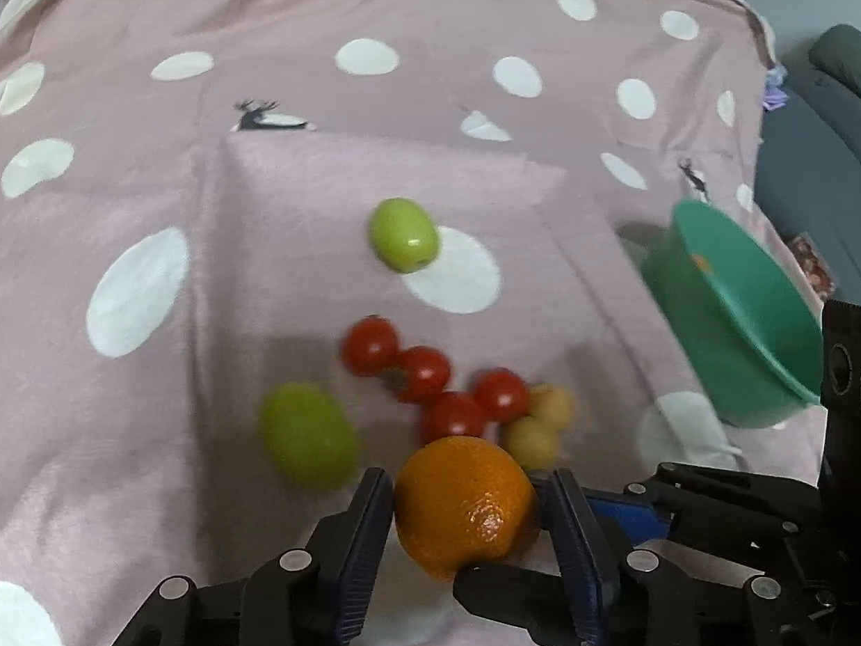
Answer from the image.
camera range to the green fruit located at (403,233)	22.8 centimetres
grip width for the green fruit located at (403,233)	3.7 centimetres
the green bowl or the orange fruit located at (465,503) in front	the orange fruit
